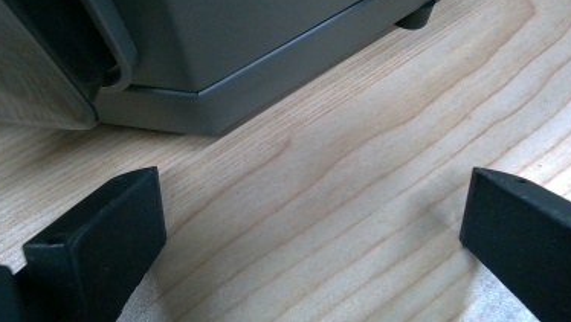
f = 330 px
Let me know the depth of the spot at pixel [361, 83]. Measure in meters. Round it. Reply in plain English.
Looking through the camera, the spot at pixel [361, 83] is about 0.15 m away.

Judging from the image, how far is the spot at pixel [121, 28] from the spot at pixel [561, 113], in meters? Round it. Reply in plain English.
The estimated distance from the spot at pixel [561, 113] to the spot at pixel [121, 28] is 0.17 m.

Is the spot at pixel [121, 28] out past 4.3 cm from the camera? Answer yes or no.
yes

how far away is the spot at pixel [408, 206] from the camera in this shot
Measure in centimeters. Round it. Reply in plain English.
The distance between the lens and the spot at pixel [408, 206] is 12 cm.

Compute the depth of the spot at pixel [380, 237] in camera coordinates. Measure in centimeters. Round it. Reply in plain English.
The spot at pixel [380, 237] appears at a camera distance of 12 cm.

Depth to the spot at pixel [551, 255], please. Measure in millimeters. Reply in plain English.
The distance between the lens and the spot at pixel [551, 255] is 67 mm.

